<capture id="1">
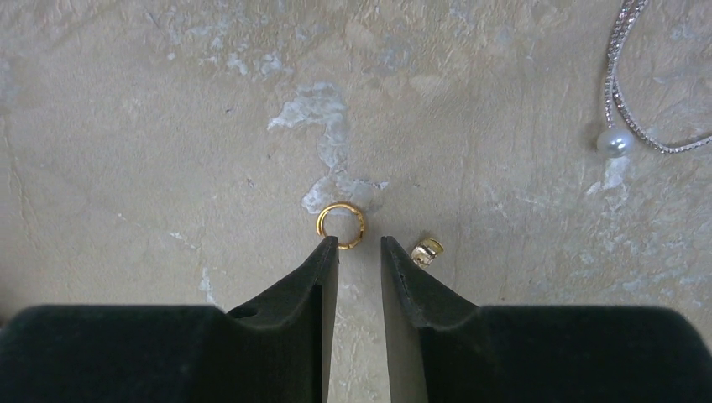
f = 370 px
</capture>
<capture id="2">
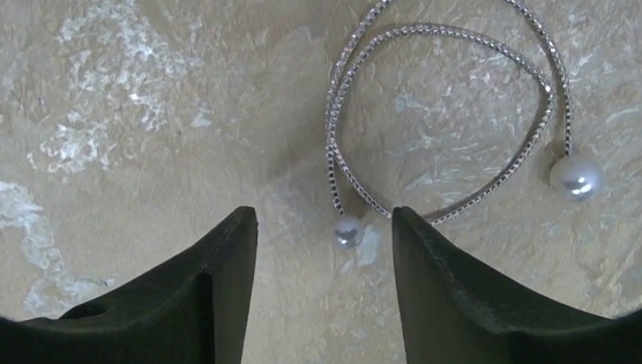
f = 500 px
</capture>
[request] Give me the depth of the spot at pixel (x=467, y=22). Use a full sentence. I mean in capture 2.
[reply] Relative to the camera, the spot at pixel (x=467, y=22) sits at a depth of 0.141 m.
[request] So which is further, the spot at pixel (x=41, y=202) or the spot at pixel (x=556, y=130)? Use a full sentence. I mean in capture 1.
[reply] Comparing the spot at pixel (x=41, y=202) with the spot at pixel (x=556, y=130), the object at greater depth is the spot at pixel (x=41, y=202).
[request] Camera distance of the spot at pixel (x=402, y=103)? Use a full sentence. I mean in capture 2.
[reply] The camera sees the spot at pixel (x=402, y=103) at a depth of 0.151 m.
